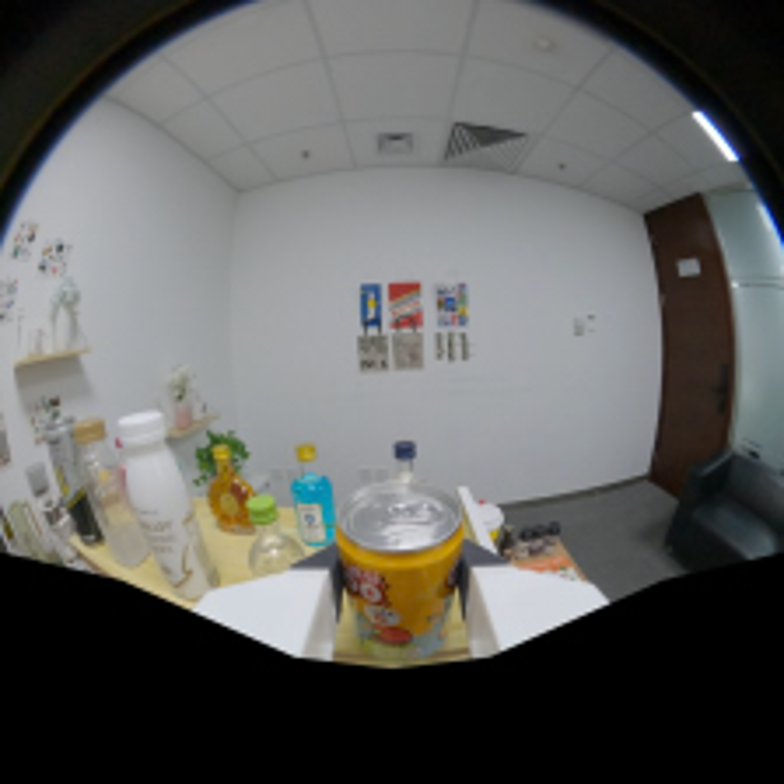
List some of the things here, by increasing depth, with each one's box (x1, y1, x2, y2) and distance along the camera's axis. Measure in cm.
- white bottle: [119, 410, 220, 602]; 15.0 cm
- clear bottle with green cap: [245, 494, 304, 578]; 15.7 cm
- blue liquid bottle: [290, 444, 336, 546]; 25.2 cm
- bottle with dark blue cap: [392, 441, 416, 483]; 25.5 cm
- clear glass bottle: [206, 444, 256, 536]; 26.4 cm
- green potted plant: [192, 430, 252, 486]; 128.5 cm

